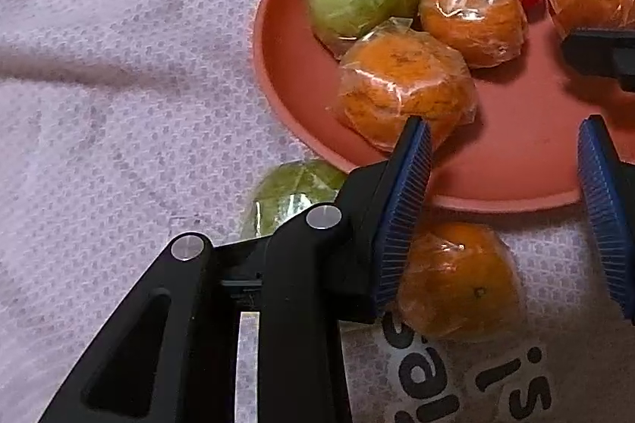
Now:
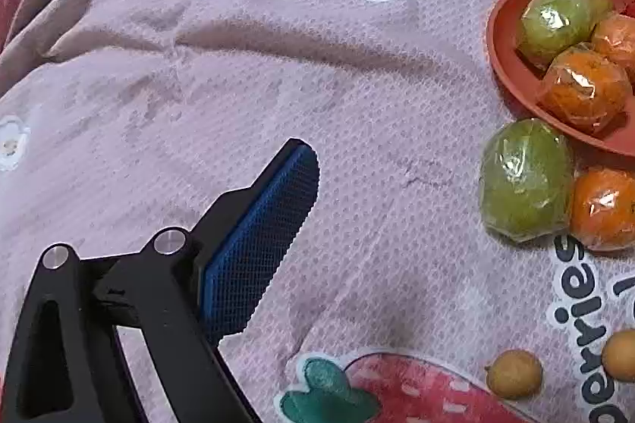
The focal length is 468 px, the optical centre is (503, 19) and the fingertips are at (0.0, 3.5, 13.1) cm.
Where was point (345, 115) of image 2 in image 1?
[103, 154]
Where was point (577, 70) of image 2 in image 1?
[375, 70]
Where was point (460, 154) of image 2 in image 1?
[236, 202]
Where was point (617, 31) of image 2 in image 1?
out of view
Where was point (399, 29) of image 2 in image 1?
[149, 27]
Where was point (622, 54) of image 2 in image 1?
[465, 29]
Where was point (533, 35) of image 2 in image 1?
[319, 13]
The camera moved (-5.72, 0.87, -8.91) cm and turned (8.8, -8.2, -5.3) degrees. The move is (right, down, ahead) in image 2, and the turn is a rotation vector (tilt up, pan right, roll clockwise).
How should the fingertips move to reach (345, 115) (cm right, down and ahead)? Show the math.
Match in image 1: (103, 154)
Lens distortion: too large to triangulate
Estimated depth ~ 22.1 cm
Right of the camera ~ -7.9 cm
Down from the camera ~ 4.8 cm
Offset = (right, down, depth) - fingertips = (-7.9, 4.8, 22.1) - (0.0, 3.5, 13.1) = (-7.9, 1.3, 9.0) cm
If I closed now, would that point be between the fingertips? no
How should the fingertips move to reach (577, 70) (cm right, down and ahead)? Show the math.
Match in image 1: (375, 70)
Lens distortion: small
With the camera's turn undone = (375, 70) rotated by (-8.8, 8.2, 5.3) degrees = (435, 133)
Parallax in x = 435 - 577 = -142 px
Pixels from centre = 435 - 503 = -68 px
Depth = (focal length * move right - pixels from centre * move ahead) / parallax = (468 * (-5.72) - (-68) * (-8.91)) / (-142) = (-2676.96 - 605.88) / (-142) = -3282.84 / (-142) = 23.1 cm
Right of the camera = (x - centre x) * depth / focal length = (577 - 503) * 23.1 / 468 = 3.7 cm
Down from the camera = (y - centre y) * depth / focal length = (70 - 19) * 23.1 / 468 = 2.5 cm
Offset = (right, down, depth) - fingertips = (3.7, 2.5, 23.1) - (0.0, 3.5, 13.1) = (3.7, -1.0, 10.0) cm
If I closed now, would that point be between the fingertips? no
